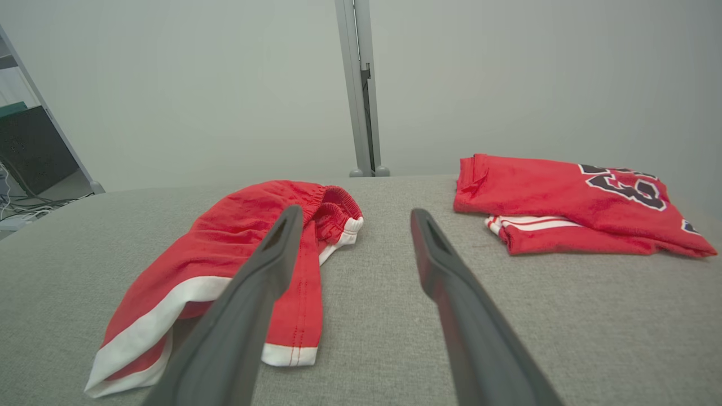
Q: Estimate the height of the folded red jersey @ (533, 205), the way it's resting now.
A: Its top is 30 millimeters up.
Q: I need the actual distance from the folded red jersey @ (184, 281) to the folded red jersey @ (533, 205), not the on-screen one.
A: I get 321 millimeters.
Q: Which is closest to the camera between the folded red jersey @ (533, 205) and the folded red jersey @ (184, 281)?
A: Going with the folded red jersey @ (184, 281).
